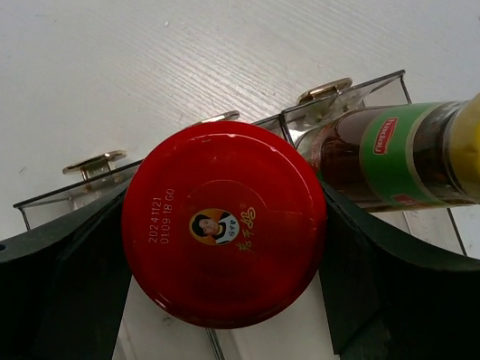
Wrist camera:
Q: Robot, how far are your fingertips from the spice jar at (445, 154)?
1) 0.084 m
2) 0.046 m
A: 1
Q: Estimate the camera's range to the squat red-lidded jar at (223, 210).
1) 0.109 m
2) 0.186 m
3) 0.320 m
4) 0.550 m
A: 1
